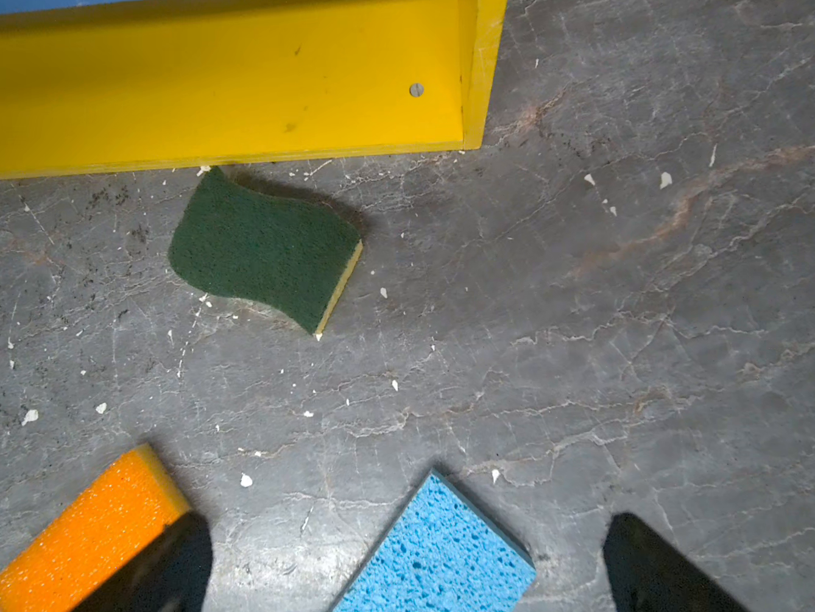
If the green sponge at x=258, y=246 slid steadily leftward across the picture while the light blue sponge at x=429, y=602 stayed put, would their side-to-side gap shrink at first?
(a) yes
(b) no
b
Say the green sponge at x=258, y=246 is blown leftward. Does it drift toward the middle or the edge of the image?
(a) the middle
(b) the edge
b
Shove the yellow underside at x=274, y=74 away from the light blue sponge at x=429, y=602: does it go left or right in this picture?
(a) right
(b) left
b
